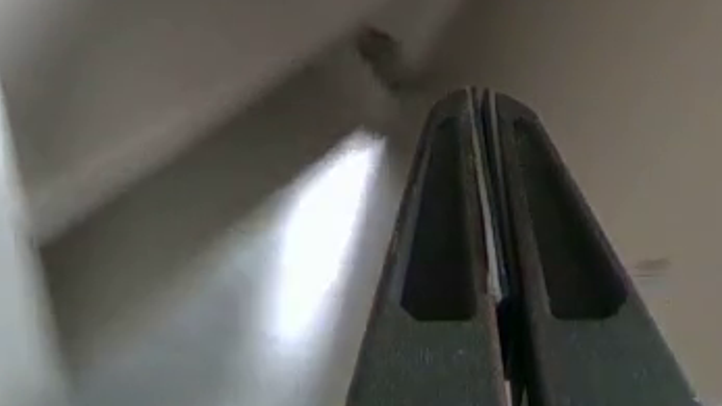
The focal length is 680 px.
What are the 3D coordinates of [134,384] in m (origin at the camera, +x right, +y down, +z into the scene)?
(-0.209, 0.168, 0.673)

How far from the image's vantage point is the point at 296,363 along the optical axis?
738 mm

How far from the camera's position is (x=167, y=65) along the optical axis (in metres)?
0.357

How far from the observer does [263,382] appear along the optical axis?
2.353ft

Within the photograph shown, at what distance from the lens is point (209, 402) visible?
69.1 centimetres

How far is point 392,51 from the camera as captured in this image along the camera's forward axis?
62.1cm

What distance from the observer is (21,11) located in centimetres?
34.0

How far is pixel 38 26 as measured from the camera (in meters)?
0.340

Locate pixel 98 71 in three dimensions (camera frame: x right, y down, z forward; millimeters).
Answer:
(-127, -65, 341)

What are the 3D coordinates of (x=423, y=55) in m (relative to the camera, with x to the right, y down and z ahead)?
(0.057, -0.133, 0.600)

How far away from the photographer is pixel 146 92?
0.347m

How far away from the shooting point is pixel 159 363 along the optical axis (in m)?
0.690
